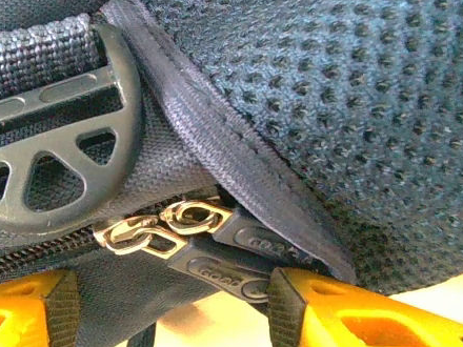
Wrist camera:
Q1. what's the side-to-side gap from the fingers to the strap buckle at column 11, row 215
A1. 0.03 meters to the left

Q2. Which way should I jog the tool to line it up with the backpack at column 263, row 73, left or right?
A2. right

